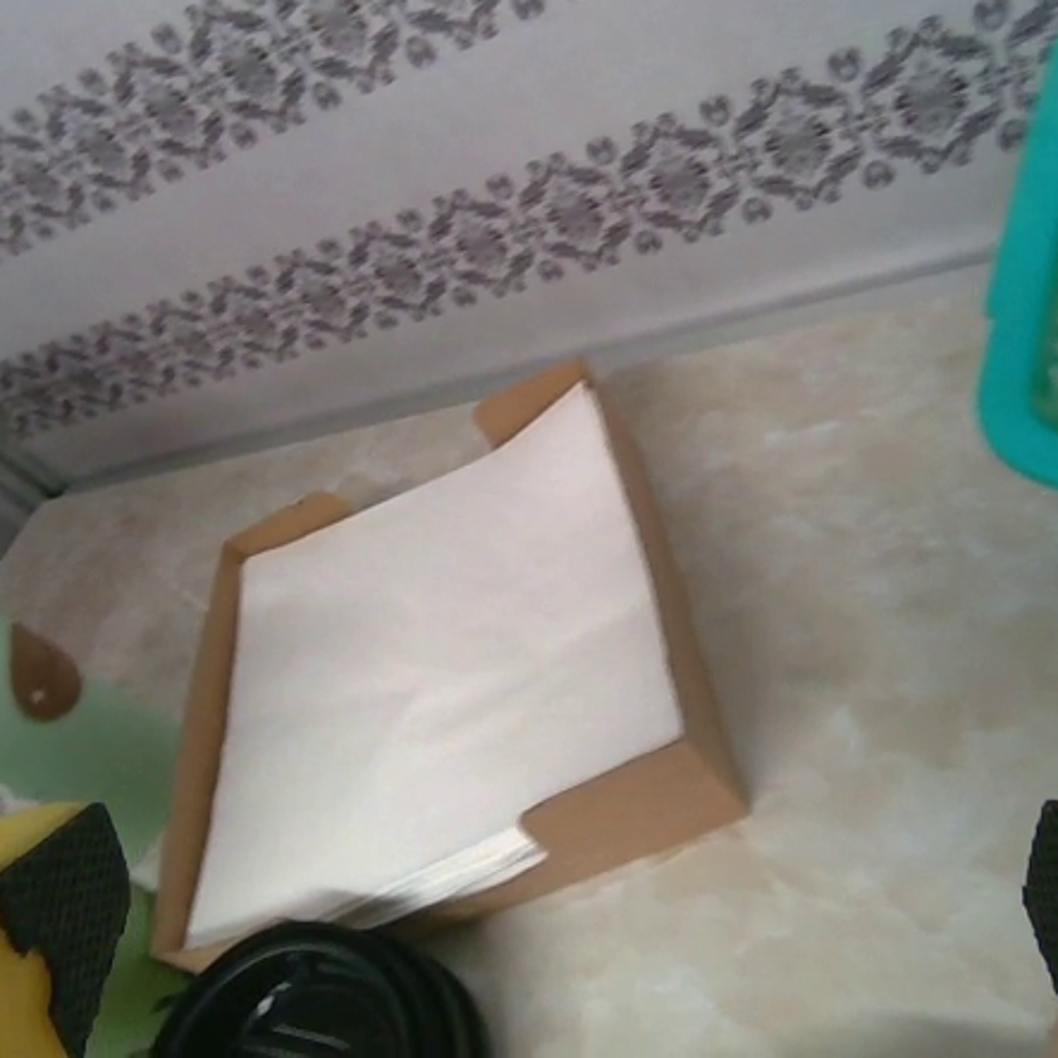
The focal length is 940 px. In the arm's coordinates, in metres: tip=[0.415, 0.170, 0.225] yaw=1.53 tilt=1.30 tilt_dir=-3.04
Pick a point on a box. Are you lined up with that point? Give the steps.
Box: at (443, 677)
Spot straight below the gripper: below the picture
Gap right in the picture ≈ -0.145 m
Gap up in the picture ≈ 0.175 m
Picture right, in the arm's axes = (cos(yaw), sin(yaw)) = (cos(1.53), sin(1.53)) = (0.041, 0.999)
Picture up, in the arm's axes = (-sin(yaw), cos(yaw)) = (-0.999, 0.041)
Move = gap right × picture right + gap up × picture up = -0.145 × (0.041, 0.999) + 0.175 × (-0.999, 0.041) = (-0.181, -0.138) m
Goal = tip + move = (0.415, 0.170) + (-0.181, -0.138) = (0.234, 0.032) m
Distance to move = √((-0.181)² + (-0.138)²) = 0.228 m
Lined up (within 0.02 m)? 0.228 ≥ 0.02, so no
